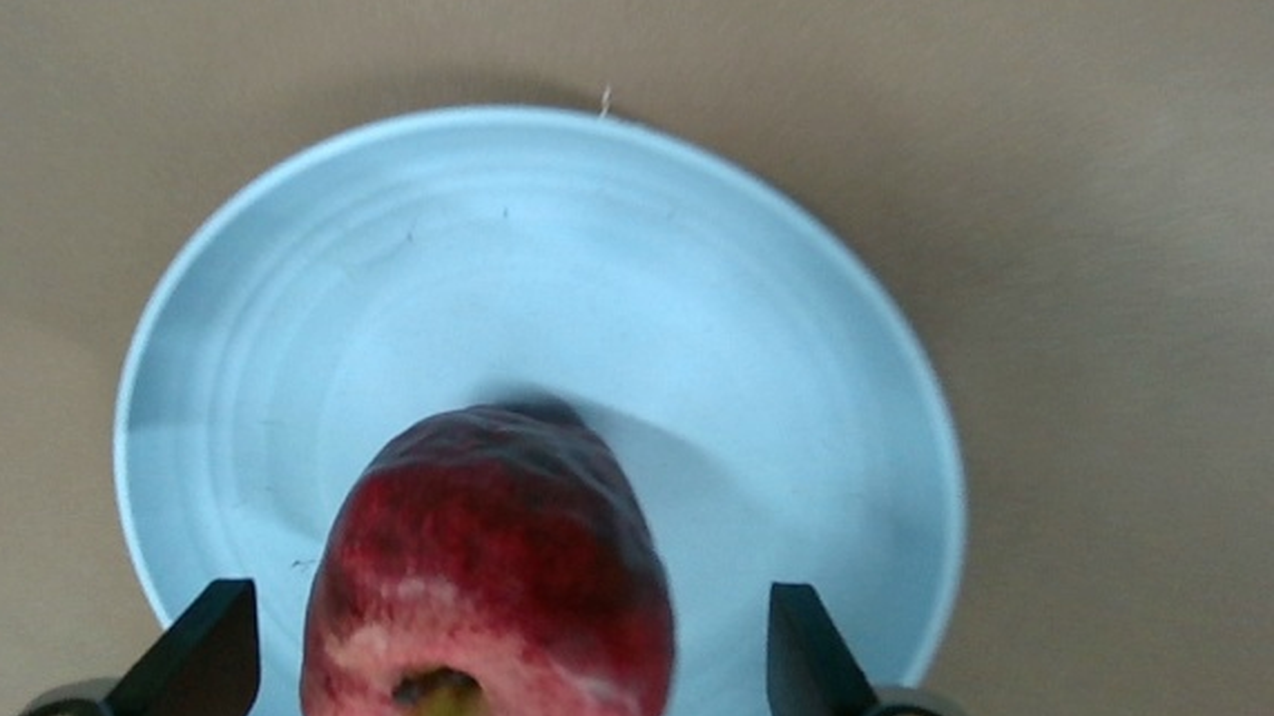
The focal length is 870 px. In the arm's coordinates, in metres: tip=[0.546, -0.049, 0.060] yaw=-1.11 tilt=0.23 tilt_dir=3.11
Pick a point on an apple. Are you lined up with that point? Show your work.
Apple: at (487, 647)
Spot straight below the gripper: (512, 633)
Error right in the picture ≈ 0.000 m
Error up in the picture ≈ 0.013 m
Picture right, in the arm's axes = (cos(yaw), sin(yaw)) = (cos(-1.11), sin(-1.11)) = (0.445, -0.896)
Picture up, in the arm's axes = (-sin(yaw), cos(yaw)) = (0.896, 0.445)
Move = error right · picture right + error up · picture up = 0.000 · (0.445, -0.896) + 0.013 · (0.896, 0.445) = (0.012, 0.006) m
New position = tip + move = (0.546, -0.049) + (0.012, 0.006) = (0.558, -0.043) m
Distance to move = √(0.012² + 0.006²) = 0.013 m
Lined up (within 0.02 m)? 0.013 < 0.02, so yes
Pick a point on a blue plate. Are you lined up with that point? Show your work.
Blue plate: at (438, 262)
Spot straight below the gripper: (512, 633)
Error right in the picture ≈ -0.024 m
Error up in the picture ≈ 0.060 m
Picture right, in the arm's axes = (cos(yaw), sin(yaw)) = (cos(-1.11), sin(-1.11)) = (0.445, -0.896)
Picture up, in the arm's axes = (-sin(yaw), cos(yaw)) = (0.896, 0.445)
Move = error right · picture right + error up · picture up = -0.024 · (0.445, -0.896) + 0.060 · (0.896, 0.445) = (0.043, 0.048) m
New position = tip + move = (0.546, -0.049) + (0.043, 0.048) = (0.589, -0.001) m
Distance to move = √(0.043² + 0.048²) = 0.064 m
Lined up (within 0.02 m)? 0.064 ≥ 0.02, so no
